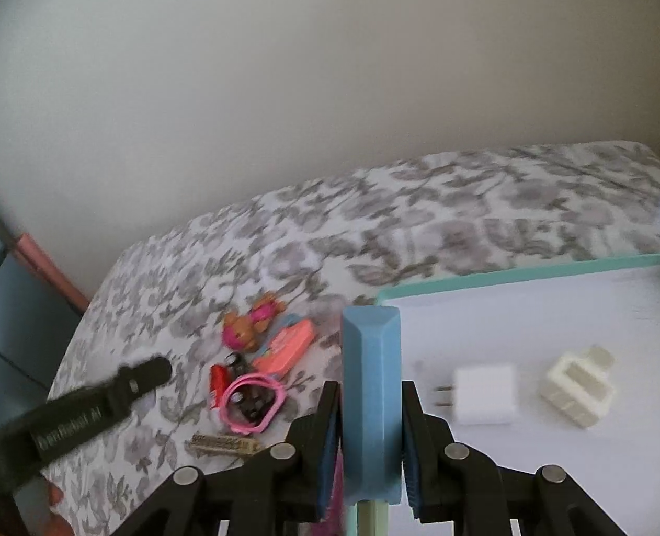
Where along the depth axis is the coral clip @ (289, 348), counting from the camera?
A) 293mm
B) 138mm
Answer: A
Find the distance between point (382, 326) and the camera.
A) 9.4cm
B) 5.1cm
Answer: A
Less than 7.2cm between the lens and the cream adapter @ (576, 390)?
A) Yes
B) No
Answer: B
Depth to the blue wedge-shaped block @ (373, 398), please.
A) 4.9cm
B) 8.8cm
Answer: B
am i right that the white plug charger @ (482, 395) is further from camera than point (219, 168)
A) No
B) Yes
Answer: A
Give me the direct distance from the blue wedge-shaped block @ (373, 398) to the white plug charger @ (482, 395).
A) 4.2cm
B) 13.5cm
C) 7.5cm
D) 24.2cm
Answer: B
